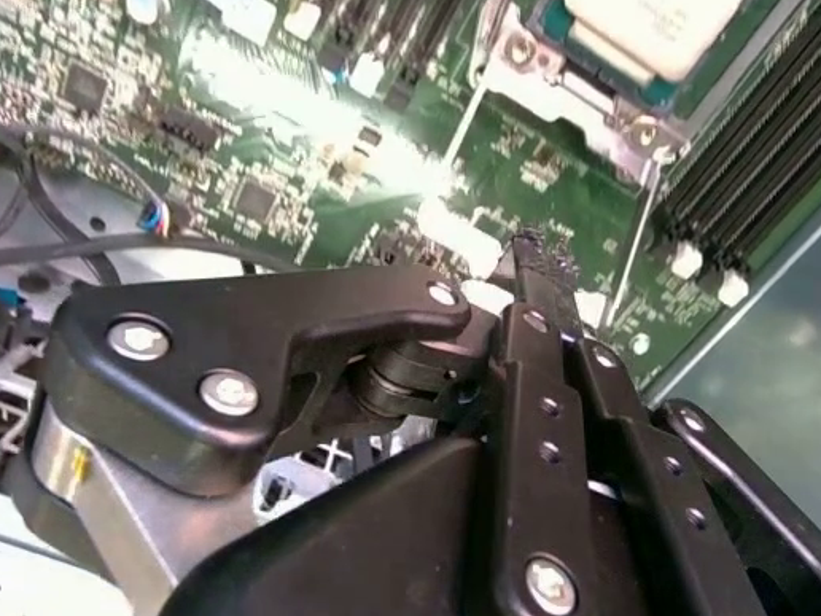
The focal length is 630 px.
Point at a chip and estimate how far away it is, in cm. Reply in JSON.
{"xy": [85, 89], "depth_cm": 19.1}
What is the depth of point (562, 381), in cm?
10.8
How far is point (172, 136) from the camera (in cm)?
20.0
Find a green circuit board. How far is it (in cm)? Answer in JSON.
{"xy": [296, 185], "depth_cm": 20.8}
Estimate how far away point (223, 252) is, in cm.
21.3
